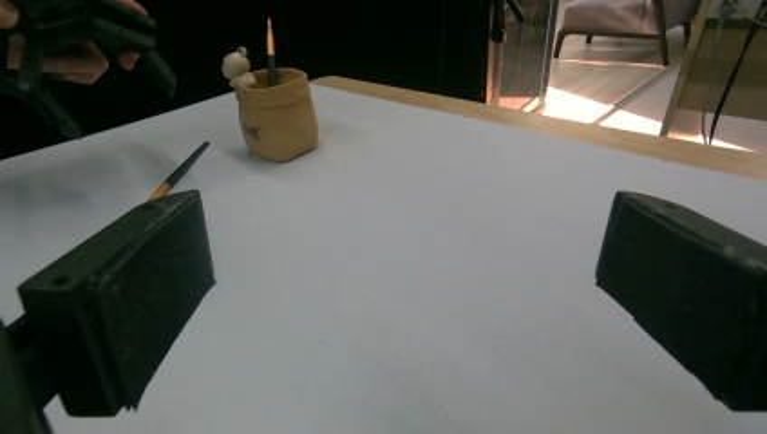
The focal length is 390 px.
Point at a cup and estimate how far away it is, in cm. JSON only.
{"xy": [277, 118], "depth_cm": 37.4}
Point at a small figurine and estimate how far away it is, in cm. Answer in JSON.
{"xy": [236, 67], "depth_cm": 37.6}
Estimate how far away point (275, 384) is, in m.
0.189
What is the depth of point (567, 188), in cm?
30.4
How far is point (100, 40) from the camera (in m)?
0.351
